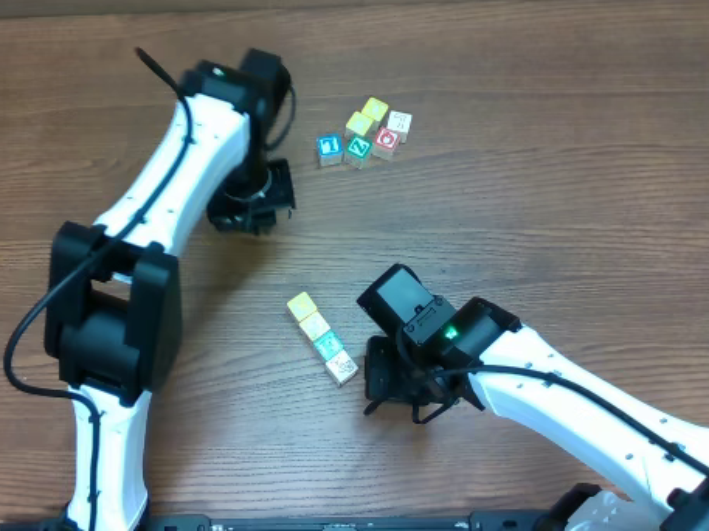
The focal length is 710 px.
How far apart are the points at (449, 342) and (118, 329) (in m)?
0.268
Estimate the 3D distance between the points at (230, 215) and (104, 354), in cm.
29.4
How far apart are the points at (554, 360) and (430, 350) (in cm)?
10.0
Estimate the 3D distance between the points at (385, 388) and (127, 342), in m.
0.324
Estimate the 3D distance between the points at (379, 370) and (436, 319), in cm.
12.7
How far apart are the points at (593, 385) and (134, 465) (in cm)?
40.0
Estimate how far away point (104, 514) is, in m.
0.652
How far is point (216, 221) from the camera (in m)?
0.797
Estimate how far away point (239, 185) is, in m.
0.757
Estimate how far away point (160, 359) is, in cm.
54.0
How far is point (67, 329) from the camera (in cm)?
54.1
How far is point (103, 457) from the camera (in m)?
0.607
